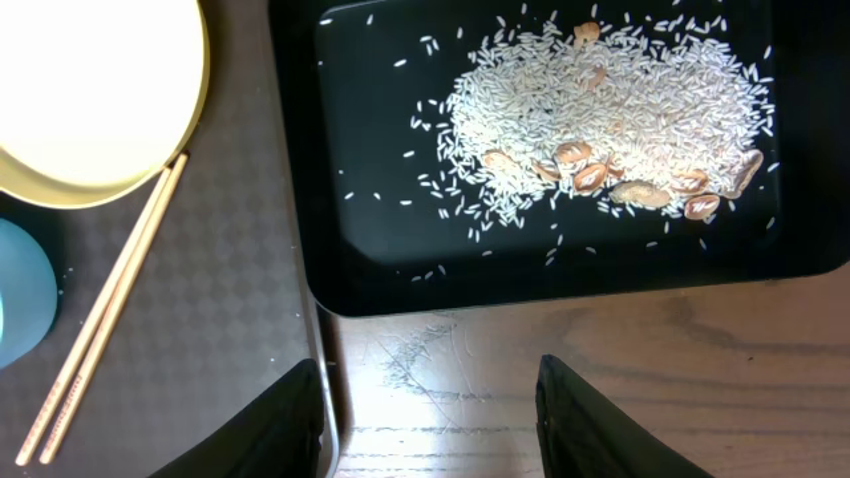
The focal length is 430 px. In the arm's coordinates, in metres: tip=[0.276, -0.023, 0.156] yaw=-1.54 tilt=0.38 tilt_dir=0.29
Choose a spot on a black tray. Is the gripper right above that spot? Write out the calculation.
Black tray: at (376, 243)
Where the gripper would land: (450, 279)
Error right in the image ≈ -0.044 m
Error up in the image ≈ 0.020 m
Image right, in the arm's axes = (cos(yaw), sin(yaw)) = (cos(-1.54), sin(-1.54)) = (0.031, -1.000)
Image up, in the arm's axes = (-sin(yaw), cos(yaw)) = (1.000, 0.031)
Move = error right × image right + error up × image up = -0.044 × (0.031, -1.000) + 0.020 × (1.000, 0.031) = (0.019, 0.045) m
Target = tip + move = (0.276, -0.023) + (0.019, 0.045) = (0.295, 0.022) m
Length of the move = √(0.019² + 0.045²) = 0.049 m
Lined up (within 0.02 m)? 0.049 ≥ 0.02, so no
